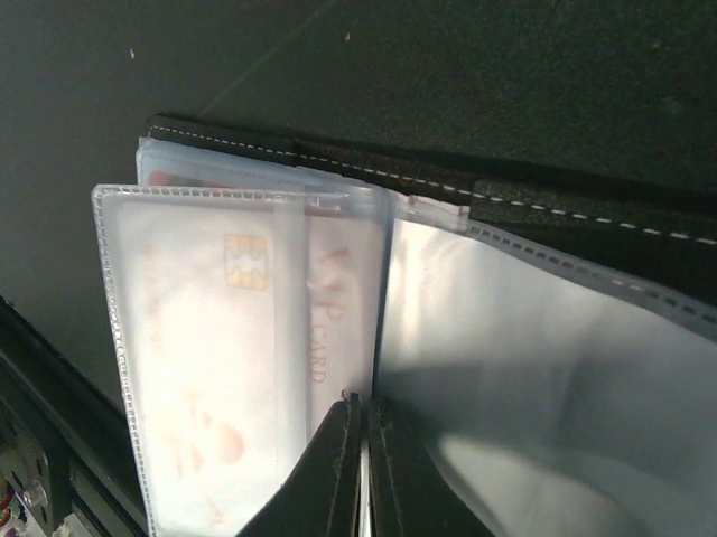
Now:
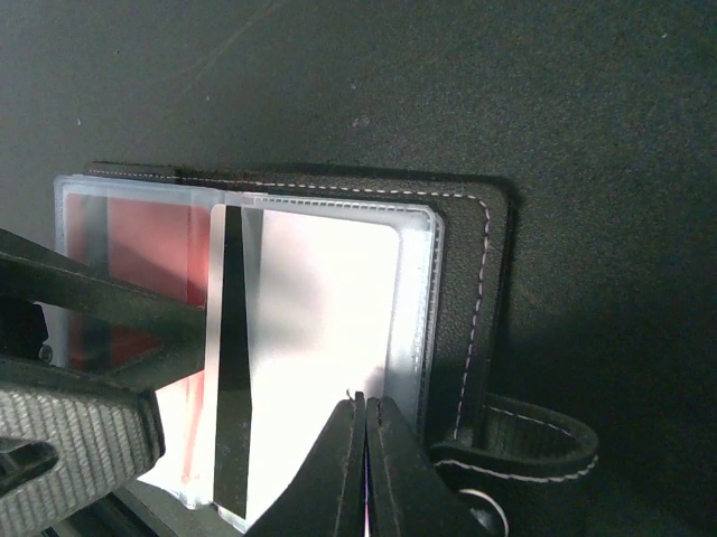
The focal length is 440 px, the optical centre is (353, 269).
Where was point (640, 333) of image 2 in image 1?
out of view
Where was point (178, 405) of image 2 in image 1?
hidden
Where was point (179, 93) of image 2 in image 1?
[297, 25]
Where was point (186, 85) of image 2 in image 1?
[309, 14]
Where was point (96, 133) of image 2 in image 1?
[159, 73]
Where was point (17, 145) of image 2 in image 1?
[47, 78]
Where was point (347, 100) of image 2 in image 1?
[639, 67]
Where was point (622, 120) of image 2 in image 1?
out of view
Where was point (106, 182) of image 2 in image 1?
[195, 160]
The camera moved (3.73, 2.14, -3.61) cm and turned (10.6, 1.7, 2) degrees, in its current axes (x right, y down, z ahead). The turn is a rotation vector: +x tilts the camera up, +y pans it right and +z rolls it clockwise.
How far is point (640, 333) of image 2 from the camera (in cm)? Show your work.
Match in image 1: out of view, so can't triangulate
Estimated depth ~ 7.2 cm
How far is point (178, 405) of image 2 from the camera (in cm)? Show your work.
Match in image 1: hidden, so can't triangulate
Estimated depth ~ 12.6 cm
